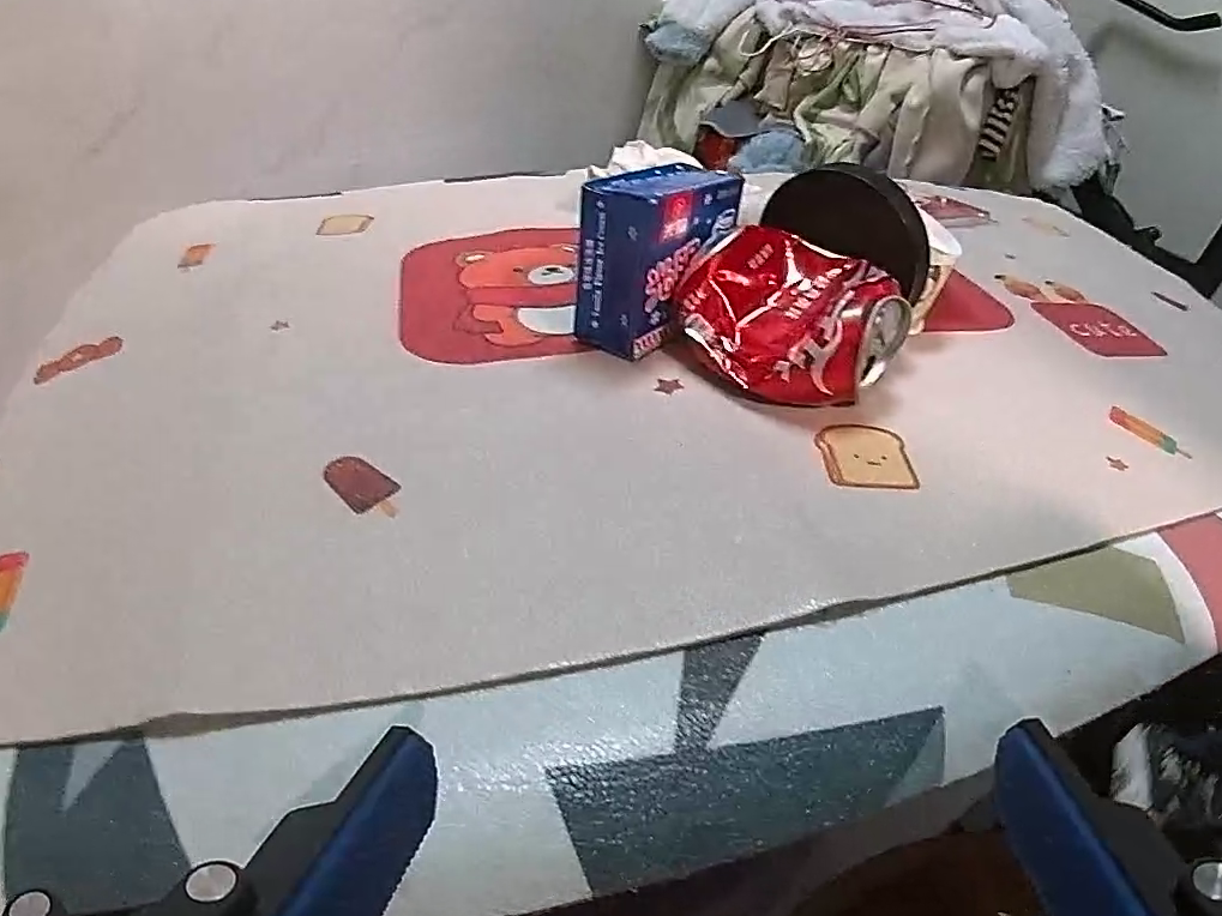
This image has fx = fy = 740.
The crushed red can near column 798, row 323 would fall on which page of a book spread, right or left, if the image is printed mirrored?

left

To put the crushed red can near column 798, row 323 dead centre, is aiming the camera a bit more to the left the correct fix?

no

